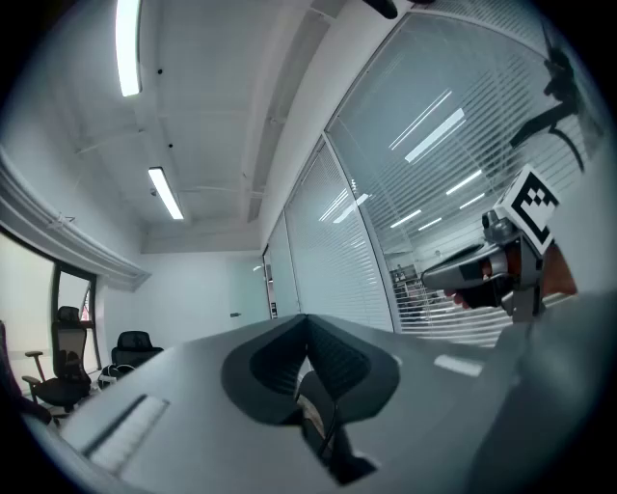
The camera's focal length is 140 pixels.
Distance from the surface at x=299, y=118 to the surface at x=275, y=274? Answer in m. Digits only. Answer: 2.07
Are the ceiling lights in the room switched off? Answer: No, the ceiling lights are on.
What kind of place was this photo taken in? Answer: It was taken in an indoor room that looks like an office, with white walls and a glass partition.
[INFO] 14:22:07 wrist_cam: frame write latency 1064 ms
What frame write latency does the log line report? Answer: 1064 ms
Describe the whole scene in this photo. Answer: This is a fisheye view of a white office-like room with long ceiling lights, dark office chairs on the left and a glass partition with blinds on the right. Dark gripper jaws stick out over a grey surface at the bottom centre. On the right, a hand holds a dark device with a black-and-white square marker on it.
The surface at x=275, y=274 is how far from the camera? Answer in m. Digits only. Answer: 2.20
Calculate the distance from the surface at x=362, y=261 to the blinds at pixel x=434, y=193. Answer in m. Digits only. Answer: 0.45
